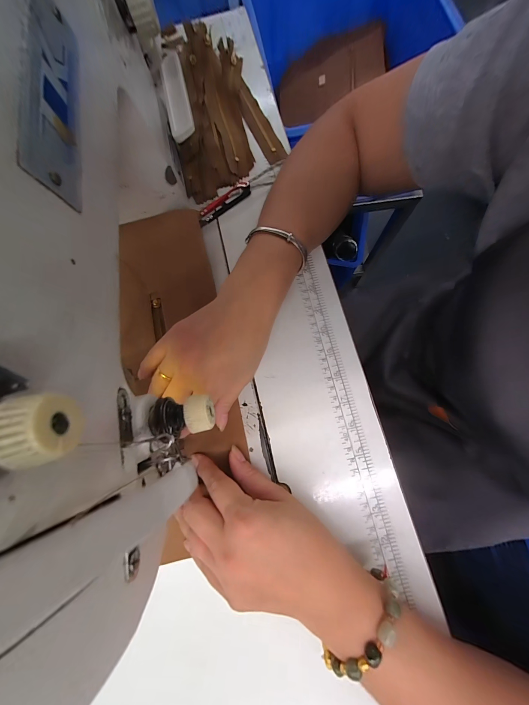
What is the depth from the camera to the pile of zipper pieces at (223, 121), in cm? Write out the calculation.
Edges: (168, 29), (240, 180)
Physical size parallel to the image plane ≈ 22.2 cm
Size in pixels = √((240 - 168)² + (180 - 29)²) = 167 px
Focal length ≈ 250 px
Depth = focal length × physical size / size in pixels = 250 × 22.2 / 167 = 33.2 cm
